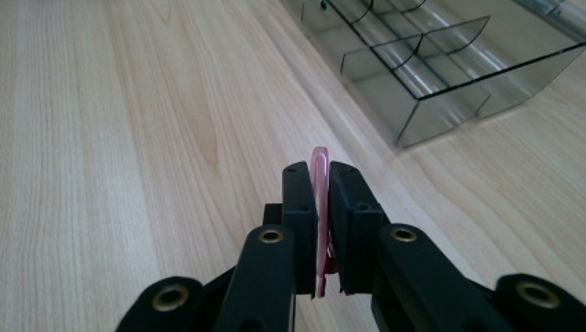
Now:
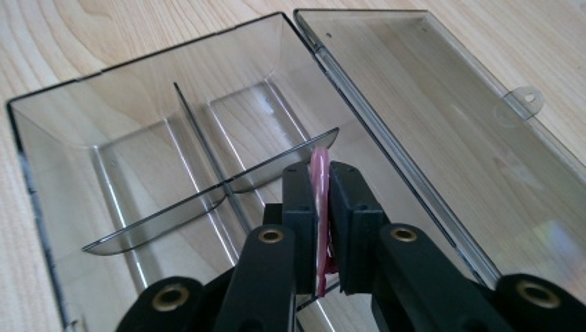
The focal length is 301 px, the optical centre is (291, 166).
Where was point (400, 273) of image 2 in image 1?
on the gripper
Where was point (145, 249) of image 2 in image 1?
[319, 36]
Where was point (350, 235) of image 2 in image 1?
on the gripper
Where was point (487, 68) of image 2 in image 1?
out of view
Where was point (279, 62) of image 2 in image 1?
out of view
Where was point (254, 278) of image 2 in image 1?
on the gripper
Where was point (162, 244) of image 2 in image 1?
[328, 34]
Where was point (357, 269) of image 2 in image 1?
on the gripper
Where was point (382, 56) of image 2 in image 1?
out of view
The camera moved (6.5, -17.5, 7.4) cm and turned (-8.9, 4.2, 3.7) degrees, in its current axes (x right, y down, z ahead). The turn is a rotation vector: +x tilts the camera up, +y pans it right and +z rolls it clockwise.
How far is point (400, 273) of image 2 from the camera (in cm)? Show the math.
Match in image 1: it moves with the camera, so can't triangulate
Depth ≈ 5.9 cm
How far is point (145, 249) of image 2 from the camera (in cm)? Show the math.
Match in image 1: (319, 36)
Lens distortion: small
Without the rotation = (319, 36) rotated by (8.9, -4.2, -3.7) degrees = (288, -24)
Shift in y = -24 - 249 = -273 px
Pixels from centre = -24 - 166 = -190 px
Depth = (focal length · move down - pixels from centre · move ahead) / shift = (301 · (-17.5) - (-190) · 7.4) / (-273) = (-5267.5 - (-1406)) / (-273) = -3861.5 / (-273) = 14.1 cm
